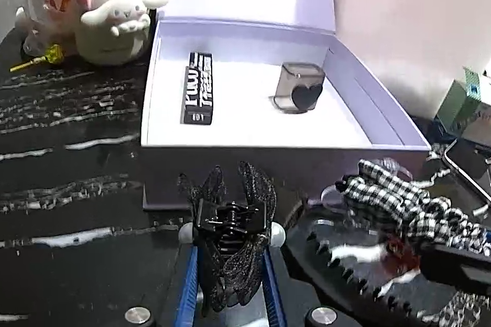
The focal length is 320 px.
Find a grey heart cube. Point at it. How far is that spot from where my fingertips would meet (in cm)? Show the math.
Where the fingertips would meet: pixel (226, 255), depth: about 13.1 cm
Grey heart cube: pixel (299, 89), depth: about 30.4 cm
Forward = object depth - fingertip depth = 30.4 - 13.1 = 17.3 cm
Right of the fingertips: about 7.2 cm
Down from the fingertips: about -11.5 cm
Straight-line distance = sqrt(forward^2 + right^2 + down^2) = sqrt(17.3^2 + 7.2^2 + (-11.5)^2) = 22.0 cm
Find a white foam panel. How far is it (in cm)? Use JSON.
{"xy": [412, 0], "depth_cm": 29.1}
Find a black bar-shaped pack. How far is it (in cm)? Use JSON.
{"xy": [200, 87], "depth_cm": 30.1}
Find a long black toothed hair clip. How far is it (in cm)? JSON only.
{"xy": [334, 273], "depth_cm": 18.5}
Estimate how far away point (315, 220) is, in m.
0.233
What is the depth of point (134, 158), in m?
0.257
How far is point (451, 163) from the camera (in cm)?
29.9
